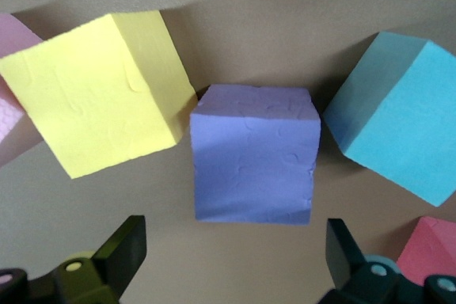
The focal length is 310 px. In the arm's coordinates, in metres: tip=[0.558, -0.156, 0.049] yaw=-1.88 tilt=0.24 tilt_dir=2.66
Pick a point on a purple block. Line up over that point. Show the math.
Purple block: pixel (256, 136)
Where the gripper would land: (244, 180)
Error right in the image ≈ 0.012 m
Error up in the image ≈ 0.058 m
Image right, in the arm's axes = (cos(yaw), sin(yaw)) = (cos(-1.88), sin(-1.88)) = (-0.304, -0.953)
Image up, in the arm's axes = (-sin(yaw), cos(yaw)) = (0.953, -0.304)
Move = error right · image right + error up · image up = 0.012 · (-0.304, -0.953) + 0.058 · (0.953, -0.304) = (0.052, -0.029) m
Target = tip + move = (0.558, -0.156) + (0.052, -0.029) = (0.610, -0.185) m
Length of the move = √(0.052² + (-0.029)²) = 0.060 m
Lined up before the move (within 0.02 m)? 0.060 ≥ 0.02, so no
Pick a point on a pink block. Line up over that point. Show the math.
Pink block: pixel (442, 247)
Where the gripper would land: (244, 180)
Error right in the image ≈ 0.131 m
Error up in the image ≈ -0.036 m
Image right, in the arm's axes = (cos(yaw), sin(yaw)) = (cos(-1.88), sin(-1.88)) = (-0.304, -0.953)
Image up, in the arm's axes = (-sin(yaw), cos(yaw)) = (0.953, -0.304)
Move = error right · image right + error up · image up = 0.131 · (-0.304, -0.953) + (-0.036) · (0.953, -0.304) = (-0.074, -0.114) m
Target = tip + move = (0.558, -0.156) + (-0.074, -0.114) = (0.484, -0.270) m
Length of the move = √((-0.074)² + (-0.114)²) = 0.136 m
Lined up before the move (within 0.02 m)? 0.136 ≥ 0.02, so no
